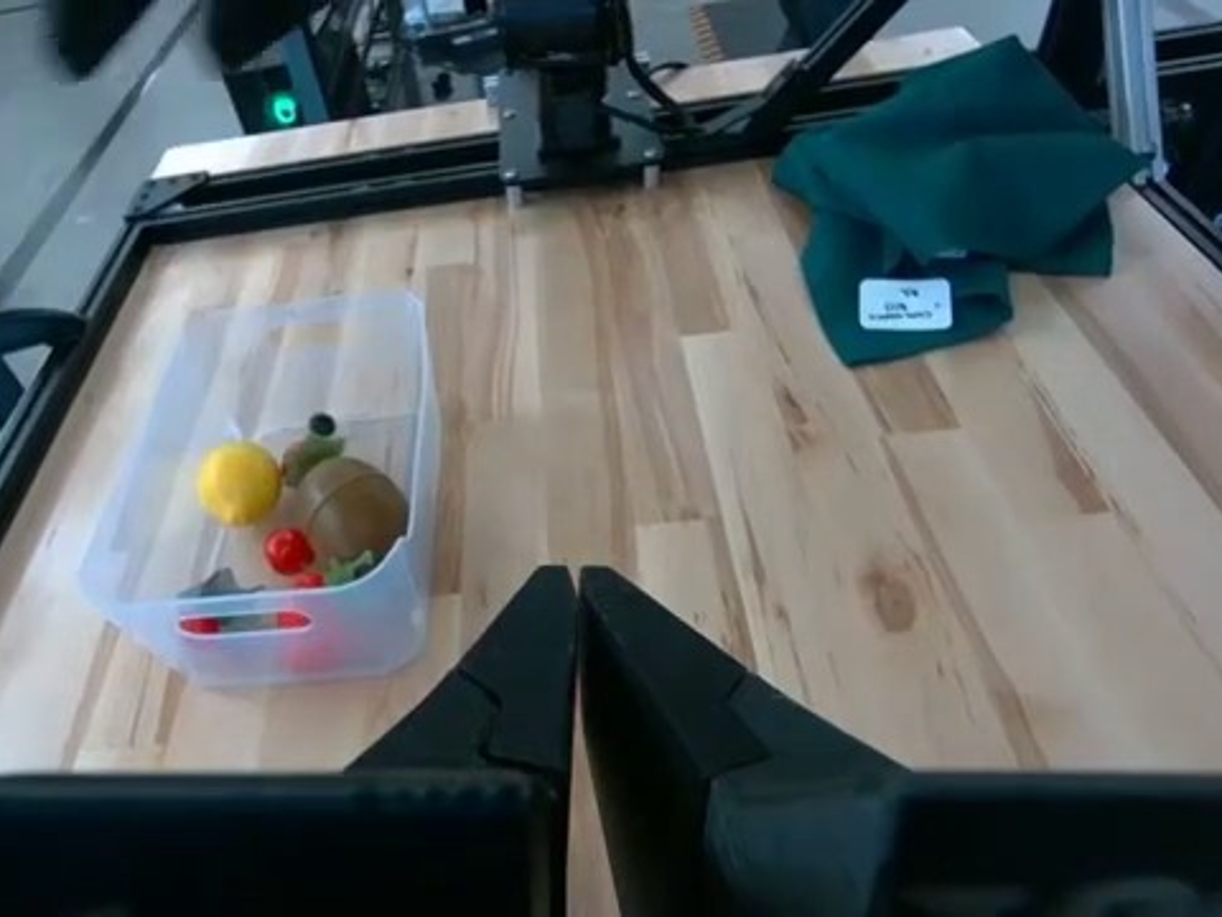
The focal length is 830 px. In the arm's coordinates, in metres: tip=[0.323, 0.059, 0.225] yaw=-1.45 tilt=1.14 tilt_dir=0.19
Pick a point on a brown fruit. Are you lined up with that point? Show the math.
Brown fruit: at (350, 497)
Where the gripper would land if it went straight down: below the picture
Error right in the picture: about -0.122 m
Error up in the picture: about 0.210 m
Picture right, in the arm's axes = (cos(yaw), sin(yaw)) = (cos(-1.45), sin(-1.45)) = (0.121, -0.993)
Picture up, in the arm's axes = (-sin(yaw), cos(yaw)) = (0.993, 0.121)
Move = error right * picture right + error up * picture up = -0.122 * (0.121, -0.993) + 0.210 * (0.993, 0.121) = (0.194, 0.147) m
Target = tip + move = (0.323, 0.059) + (0.194, 0.147) = (0.517, 0.206) m
Distance to move = sqrt(0.194^2 + 0.147^2) = 0.243 m
Lined up (within 0.02 m)? 0.243 >= 0.02, so no
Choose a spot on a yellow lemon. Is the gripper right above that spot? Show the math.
Yellow lemon: at (238, 480)
Where the gripper would land if it went straight down: below the picture
Error right in the picture: about -0.185 m
Error up in the picture: about 0.233 m
Picture right, in the arm's axes = (cos(yaw), sin(yaw)) = (cos(-1.45), sin(-1.45)) = (0.121, -0.993)
Picture up, in the arm's axes = (-sin(yaw), cos(yaw)) = (0.993, 0.121)
Move = error right * picture right + error up * picture up = -0.185 * (0.121, -0.993) + 0.233 * (0.993, 0.121) = (0.209, 0.212) m
Target = tip + move = (0.323, 0.059) + (0.209, 0.212) = (0.532, 0.271) m
Distance to move = sqrt(0.209^2 + 0.212^2) = 0.298 m
Lined up (within 0.02 m)? 0.298 >= 0.02, so no
